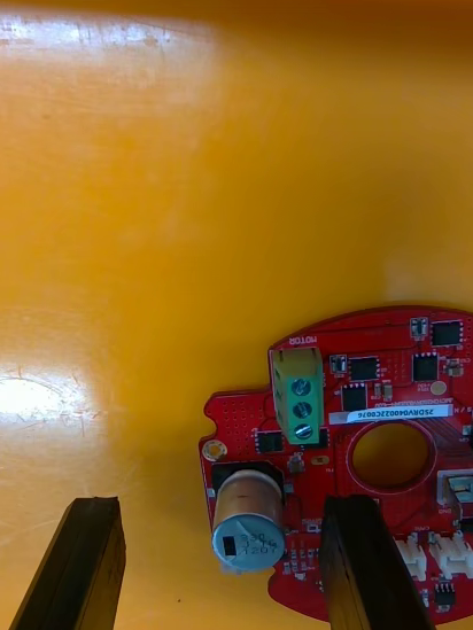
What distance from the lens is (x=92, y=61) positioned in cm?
7.9

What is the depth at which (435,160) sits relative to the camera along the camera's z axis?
0.087 metres

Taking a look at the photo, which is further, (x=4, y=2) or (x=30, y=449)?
(x=30, y=449)

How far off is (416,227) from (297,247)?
2.5 cm

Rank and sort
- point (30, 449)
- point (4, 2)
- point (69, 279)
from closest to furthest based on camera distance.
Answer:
point (4, 2)
point (69, 279)
point (30, 449)

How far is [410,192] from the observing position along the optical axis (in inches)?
3.54

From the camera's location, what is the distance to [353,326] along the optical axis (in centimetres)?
10.1

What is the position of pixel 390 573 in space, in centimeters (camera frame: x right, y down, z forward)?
(2.9, 4.8, 8.6)

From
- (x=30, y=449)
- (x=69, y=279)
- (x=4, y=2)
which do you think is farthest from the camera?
(x=30, y=449)

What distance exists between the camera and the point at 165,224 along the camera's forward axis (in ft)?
0.304

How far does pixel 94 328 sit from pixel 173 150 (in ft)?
0.145

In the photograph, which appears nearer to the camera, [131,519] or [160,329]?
[160,329]

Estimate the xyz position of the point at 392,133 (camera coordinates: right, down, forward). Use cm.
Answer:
(3.0, -3.5, 8.5)

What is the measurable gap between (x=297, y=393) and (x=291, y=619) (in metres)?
0.100

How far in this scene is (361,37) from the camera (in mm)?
78

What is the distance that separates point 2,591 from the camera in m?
0.146

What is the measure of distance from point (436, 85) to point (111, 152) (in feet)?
0.204

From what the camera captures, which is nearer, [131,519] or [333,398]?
[333,398]

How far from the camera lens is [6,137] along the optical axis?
0.278 feet

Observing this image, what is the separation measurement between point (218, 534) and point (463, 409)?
0.064 m

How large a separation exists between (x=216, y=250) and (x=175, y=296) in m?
0.014

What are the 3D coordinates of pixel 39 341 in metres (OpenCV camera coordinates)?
(-0.046, 0.006, 0.105)

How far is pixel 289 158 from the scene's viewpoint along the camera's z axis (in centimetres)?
8.7
